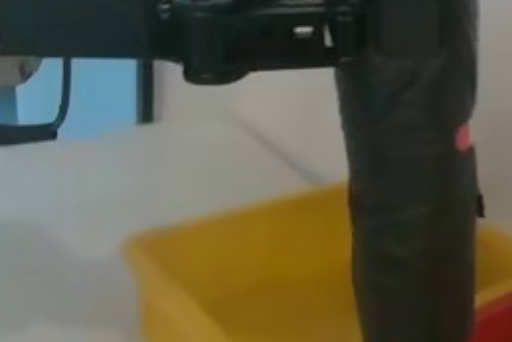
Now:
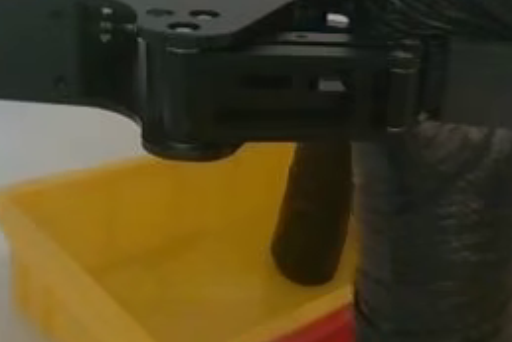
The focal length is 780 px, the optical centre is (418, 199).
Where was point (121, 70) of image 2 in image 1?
moved
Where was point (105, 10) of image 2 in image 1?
moved
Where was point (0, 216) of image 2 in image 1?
[129, 259]
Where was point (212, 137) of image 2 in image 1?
moved
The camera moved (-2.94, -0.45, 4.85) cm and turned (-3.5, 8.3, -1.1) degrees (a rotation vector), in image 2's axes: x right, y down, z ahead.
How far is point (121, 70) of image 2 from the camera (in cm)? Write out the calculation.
In image 1: it moved, so can't triangulate
Estimated depth ≈ 17.2 cm
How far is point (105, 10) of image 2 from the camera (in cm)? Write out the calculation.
In image 1: it moved, so can't triangulate
Estimated depth ≈ 16.7 cm
